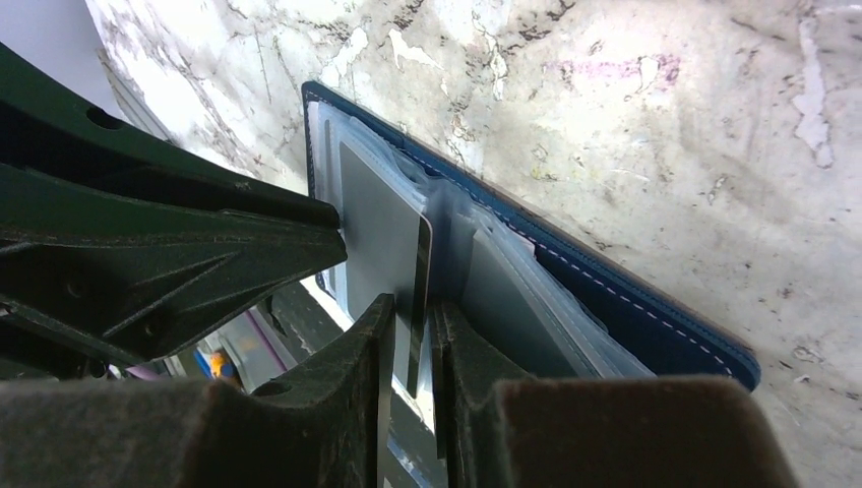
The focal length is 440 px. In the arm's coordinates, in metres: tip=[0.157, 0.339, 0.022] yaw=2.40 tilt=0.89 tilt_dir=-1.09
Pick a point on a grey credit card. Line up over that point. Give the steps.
Grey credit card: pixel (387, 229)
Going straight down, the gripper lands at: (414, 301)
Error right in the image ≈ -0.010 m
Error up in the image ≈ 0.025 m
Image right, in the arm's axes = (cos(yaw), sin(yaw)) = (cos(2.40), sin(2.40)) = (-0.737, 0.675)
Image up, in the arm's axes = (-sin(yaw), cos(yaw)) = (-0.675, -0.737)
Move = error right × image right + error up × image up = -0.010 × (-0.737, 0.675) + 0.025 × (-0.675, -0.737) = (-0.010, -0.025) m
New position = tip + move = (0.157, 0.339) + (-0.010, -0.025) = (0.147, 0.314) m
Length of the move = √((-0.010)² + (-0.025)²) = 0.027 m
Lined up before moving (within 0.02 m)? 0.027 ≥ 0.02, so no
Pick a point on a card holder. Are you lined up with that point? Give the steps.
Card holder: pixel (672, 340)
Going straight down, the gripper lands at: (414, 301)
Error right in the image ≈ 0.074 m
Error up in the image ≈ 0.034 m (measured in the arm's xy plane; from this camera angle, the point appears below the landing spot)
Image right, in the arm's axes = (cos(yaw), sin(yaw)) = (cos(2.40), sin(2.40)) = (-0.737, 0.675)
Image up, in the arm's axes = (-sin(yaw), cos(yaw)) = (-0.675, -0.737)
Move = error right × image right + error up × image up = 0.074 × (-0.737, 0.675) + 0.034 × (-0.675, -0.737) = (-0.077, 0.025) m
New position = tip + move = (0.157, 0.339) + (-0.077, 0.025) = (0.080, 0.364) m
Length of the move = √((-0.077)² + 0.025²) = 0.081 m
Lined up (within 0.02 m)? 0.081 ≥ 0.02, so no
